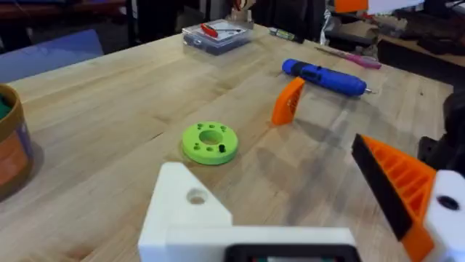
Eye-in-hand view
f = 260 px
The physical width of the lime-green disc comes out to 8.5cm.
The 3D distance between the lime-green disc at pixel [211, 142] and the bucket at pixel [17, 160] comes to 25.0cm.
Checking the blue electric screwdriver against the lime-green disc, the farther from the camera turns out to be the blue electric screwdriver.
